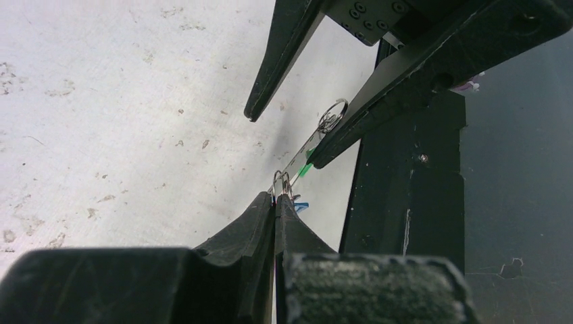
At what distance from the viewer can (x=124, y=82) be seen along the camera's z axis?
0.297 metres

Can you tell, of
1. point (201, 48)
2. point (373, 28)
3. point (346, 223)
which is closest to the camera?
point (373, 28)

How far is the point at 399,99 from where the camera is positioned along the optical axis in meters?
0.131

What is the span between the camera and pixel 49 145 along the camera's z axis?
25.4cm

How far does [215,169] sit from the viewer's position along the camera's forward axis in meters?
0.282

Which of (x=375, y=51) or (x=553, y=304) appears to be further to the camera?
(x=375, y=51)

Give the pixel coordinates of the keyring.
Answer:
[309, 143]

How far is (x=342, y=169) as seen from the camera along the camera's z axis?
12.50 inches

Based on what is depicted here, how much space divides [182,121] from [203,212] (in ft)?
0.317

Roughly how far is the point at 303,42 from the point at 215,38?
0.802 feet

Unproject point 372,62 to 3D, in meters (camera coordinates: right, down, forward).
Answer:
(0.120, -0.142, 0.400)

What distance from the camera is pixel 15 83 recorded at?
0.886 ft

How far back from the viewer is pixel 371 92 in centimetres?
14.5

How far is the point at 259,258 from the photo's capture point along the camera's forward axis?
87 millimetres

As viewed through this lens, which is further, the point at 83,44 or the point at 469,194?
the point at 469,194

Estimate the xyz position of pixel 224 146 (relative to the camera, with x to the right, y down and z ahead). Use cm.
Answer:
(-6.0, -1.9, 29.4)

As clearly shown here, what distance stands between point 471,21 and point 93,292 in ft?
0.416

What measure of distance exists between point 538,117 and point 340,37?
32.8cm
